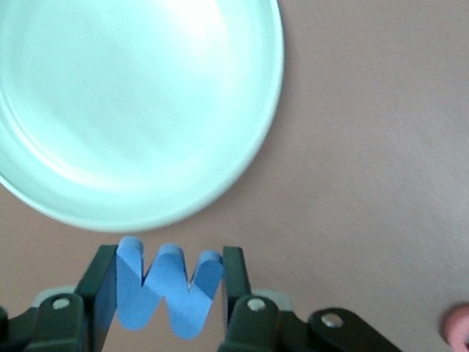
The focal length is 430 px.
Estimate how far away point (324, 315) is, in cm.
11.0
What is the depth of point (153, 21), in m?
0.24
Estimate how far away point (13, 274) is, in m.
0.29
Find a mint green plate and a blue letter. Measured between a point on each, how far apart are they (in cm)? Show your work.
Mint green plate: pixel (111, 34), depth: about 24.9 cm
Blue letter: pixel (189, 301), depth: about 15.4 cm
Offset in the image plane: about 12.6 cm
Depth offset = 24.9 - 15.4 = 9.5 cm
Straight-line distance = sqrt(offset in the image plane^2 + depth offset^2) = sqrt(12.6^2 + 9.5^2) = 15.8 cm
